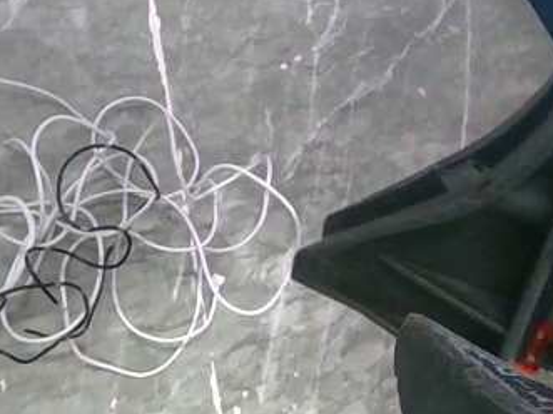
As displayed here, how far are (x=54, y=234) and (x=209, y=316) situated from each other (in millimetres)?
80

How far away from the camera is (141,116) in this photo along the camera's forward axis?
1.090ft

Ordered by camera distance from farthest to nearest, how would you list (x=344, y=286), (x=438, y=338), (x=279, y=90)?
(x=279, y=90) → (x=344, y=286) → (x=438, y=338)

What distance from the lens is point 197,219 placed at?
33.6cm

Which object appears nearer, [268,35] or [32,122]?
[32,122]

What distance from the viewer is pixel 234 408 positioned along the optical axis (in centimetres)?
32.5

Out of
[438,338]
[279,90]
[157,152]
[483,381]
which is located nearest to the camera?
[483,381]

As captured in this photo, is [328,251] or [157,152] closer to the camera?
[328,251]

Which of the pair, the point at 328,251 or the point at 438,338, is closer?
the point at 438,338

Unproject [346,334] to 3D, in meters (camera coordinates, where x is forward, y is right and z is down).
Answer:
(0.365, 0.035, 0.064)

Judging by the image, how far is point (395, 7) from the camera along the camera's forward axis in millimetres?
432

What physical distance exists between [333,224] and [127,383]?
11.1 centimetres

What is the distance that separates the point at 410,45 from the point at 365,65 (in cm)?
3.9

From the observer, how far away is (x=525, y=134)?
24.0 centimetres

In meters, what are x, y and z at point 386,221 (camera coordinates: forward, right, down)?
(0.236, 0.035, 0.005)

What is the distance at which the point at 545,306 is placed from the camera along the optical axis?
21.0 cm

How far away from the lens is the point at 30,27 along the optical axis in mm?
313

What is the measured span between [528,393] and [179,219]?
9.61 inches

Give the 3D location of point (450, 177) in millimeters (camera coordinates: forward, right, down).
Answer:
(249, 58, -10)

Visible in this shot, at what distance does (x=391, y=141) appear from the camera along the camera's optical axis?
0.41 metres

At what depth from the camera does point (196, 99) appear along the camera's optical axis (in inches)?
13.74

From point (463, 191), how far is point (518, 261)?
0.03 metres

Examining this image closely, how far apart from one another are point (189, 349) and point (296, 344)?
0.185ft
